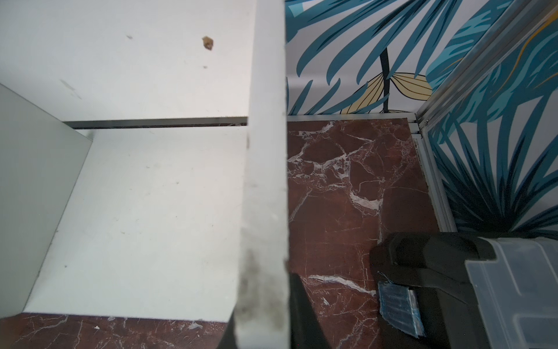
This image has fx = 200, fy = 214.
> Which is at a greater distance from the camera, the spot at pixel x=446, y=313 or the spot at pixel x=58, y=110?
the spot at pixel x=446, y=313
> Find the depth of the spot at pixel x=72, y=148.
17.2 cm
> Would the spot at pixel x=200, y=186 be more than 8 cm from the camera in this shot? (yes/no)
yes
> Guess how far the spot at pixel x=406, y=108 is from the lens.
48.9 cm
